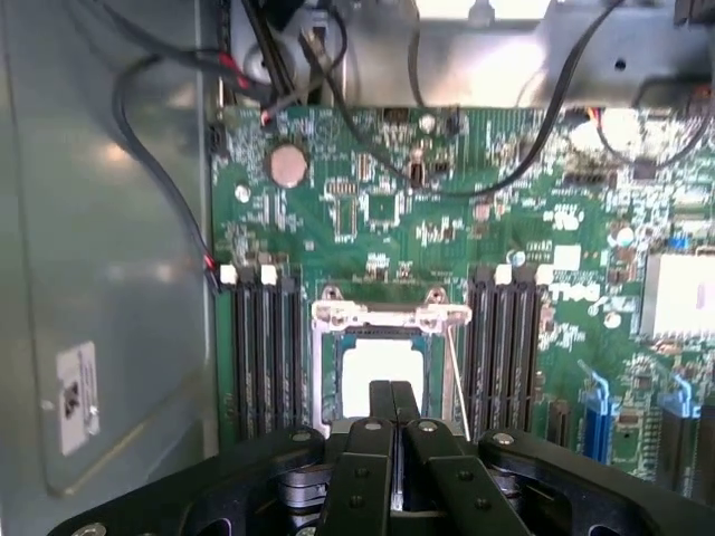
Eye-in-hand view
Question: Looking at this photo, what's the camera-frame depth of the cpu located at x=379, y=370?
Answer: Measured from the camera, the cpu located at x=379, y=370 is 233 mm away.

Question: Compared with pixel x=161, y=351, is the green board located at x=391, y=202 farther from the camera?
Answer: Yes.

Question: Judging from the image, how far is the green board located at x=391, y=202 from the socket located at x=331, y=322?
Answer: The green board located at x=391, y=202 and the socket located at x=331, y=322 sit about 70 mm from each other.

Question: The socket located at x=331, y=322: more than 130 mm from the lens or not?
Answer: Yes.

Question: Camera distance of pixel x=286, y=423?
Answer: The distance between the lens and pixel x=286, y=423 is 247 mm.

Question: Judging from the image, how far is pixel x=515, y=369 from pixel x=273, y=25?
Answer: As the crow flies, pixel x=515, y=369 to pixel x=273, y=25 is 223 mm.

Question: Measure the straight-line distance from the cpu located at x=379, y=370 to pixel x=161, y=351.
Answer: The real-world distance between the cpu located at x=379, y=370 and pixel x=161, y=351 is approximately 107 mm.

